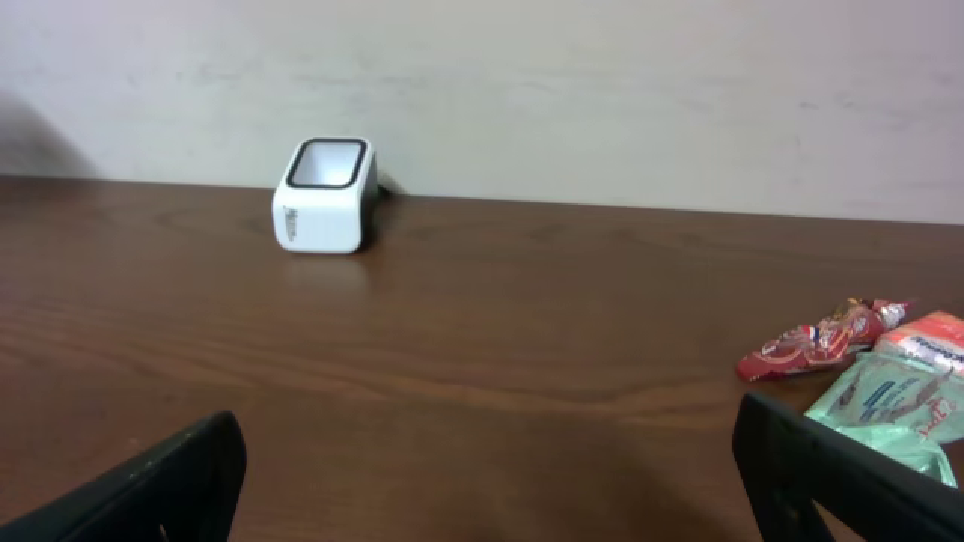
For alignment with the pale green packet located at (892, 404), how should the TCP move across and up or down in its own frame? right: 24.1 centimetres; down: 11.8 centimetres
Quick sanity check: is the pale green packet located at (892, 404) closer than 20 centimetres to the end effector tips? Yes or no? no
